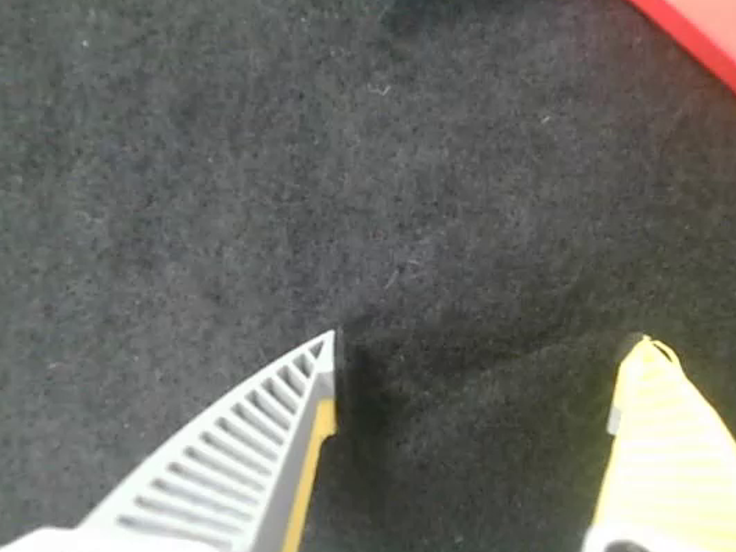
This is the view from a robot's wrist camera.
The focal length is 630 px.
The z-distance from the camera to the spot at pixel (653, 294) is 0.123 m.
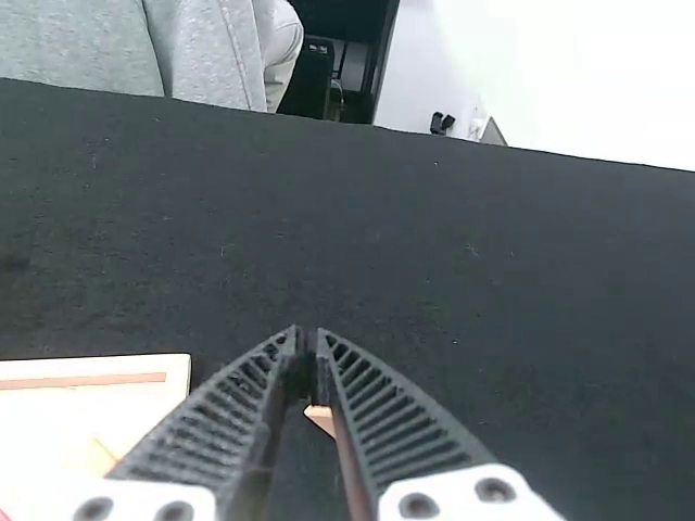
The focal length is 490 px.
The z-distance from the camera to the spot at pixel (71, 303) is 0.250 m.
